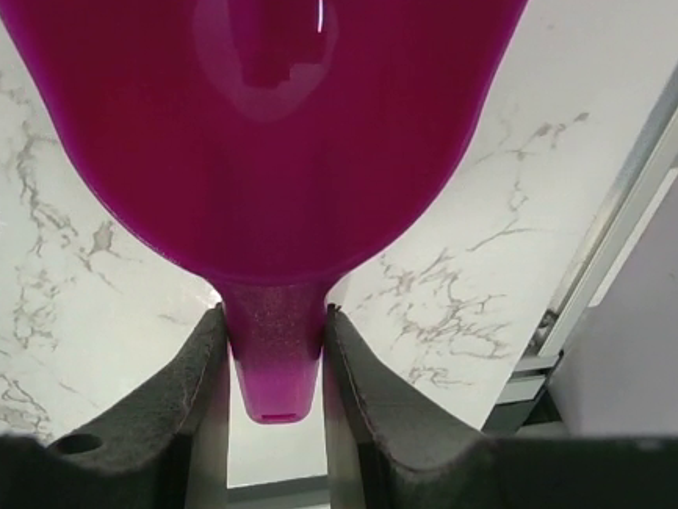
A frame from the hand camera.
In this picture, how far from the camera is the spot at <72, 176>? ~14 cm
The spot at <528, 229> or the spot at <221, 93>, which one's closer? the spot at <221, 93>
distance from camera to the spot at <390, 116>? ~10 cm
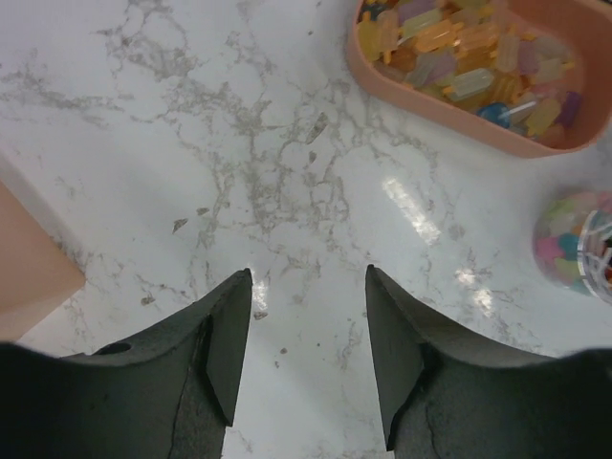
In this picture, how far from the camera is the spot at <3, 318>? ~20 cm
distance from camera to the spot at <447, 160>? ~29 cm
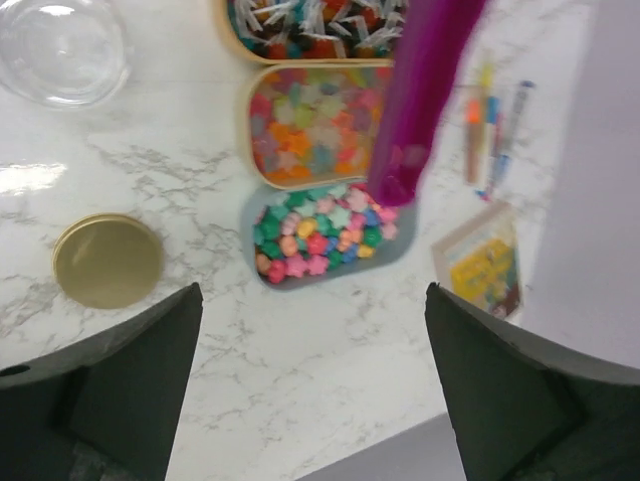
In this picture, how far from the camera is the spot at <13, 341>? ~33 cm
distance from camera to the spot at <334, 57>? ~35 cm
